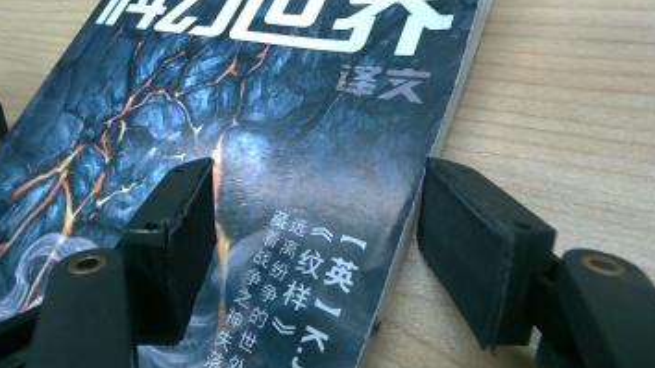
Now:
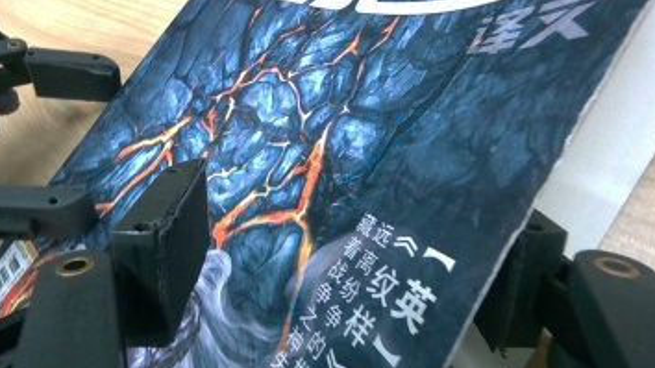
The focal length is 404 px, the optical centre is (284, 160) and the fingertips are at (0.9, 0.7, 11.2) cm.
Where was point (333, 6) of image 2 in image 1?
[209, 34]
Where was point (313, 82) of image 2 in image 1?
[200, 99]
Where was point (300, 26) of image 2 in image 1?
[181, 52]
